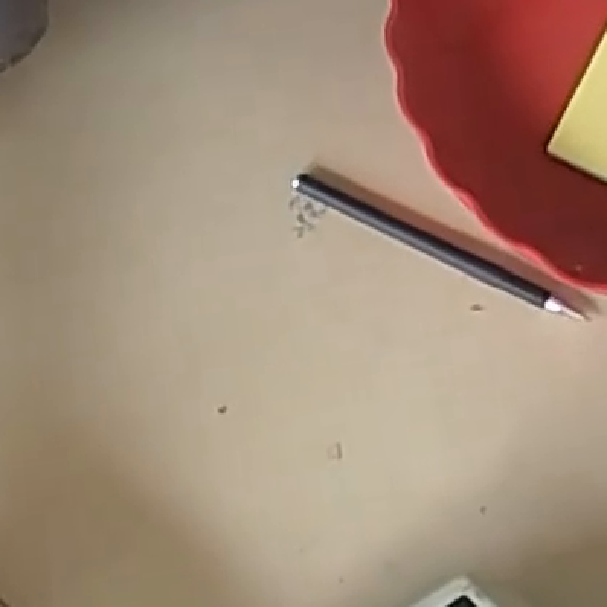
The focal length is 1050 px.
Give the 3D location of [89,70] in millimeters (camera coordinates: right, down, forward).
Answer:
(-101, -110, 486)

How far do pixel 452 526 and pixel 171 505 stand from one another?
112mm

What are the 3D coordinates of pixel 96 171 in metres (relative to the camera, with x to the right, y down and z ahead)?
(-0.093, -0.060, 0.469)

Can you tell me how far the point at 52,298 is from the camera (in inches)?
17.90

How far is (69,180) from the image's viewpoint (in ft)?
1.54

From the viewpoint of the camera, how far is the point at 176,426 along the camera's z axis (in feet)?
1.45

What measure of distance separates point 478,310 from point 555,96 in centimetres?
11.1

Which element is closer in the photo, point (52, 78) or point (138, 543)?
point (138, 543)

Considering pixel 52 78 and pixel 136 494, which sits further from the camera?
pixel 52 78

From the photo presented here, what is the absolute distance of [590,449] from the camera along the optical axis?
0.44 meters

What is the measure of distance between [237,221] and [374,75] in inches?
3.65

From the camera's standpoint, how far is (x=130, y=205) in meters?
0.46

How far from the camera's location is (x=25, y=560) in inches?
16.85

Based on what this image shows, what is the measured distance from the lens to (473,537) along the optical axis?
1.390ft

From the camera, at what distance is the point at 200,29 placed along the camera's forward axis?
0.49 metres

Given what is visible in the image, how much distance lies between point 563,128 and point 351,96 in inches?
3.85

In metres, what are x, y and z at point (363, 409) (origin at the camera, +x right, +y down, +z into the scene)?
(0.025, 0.043, 0.442)

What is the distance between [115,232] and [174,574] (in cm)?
14.5

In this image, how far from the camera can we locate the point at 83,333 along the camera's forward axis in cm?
45.0

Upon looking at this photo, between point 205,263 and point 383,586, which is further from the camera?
point 205,263

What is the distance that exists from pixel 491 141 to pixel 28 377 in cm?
22.3
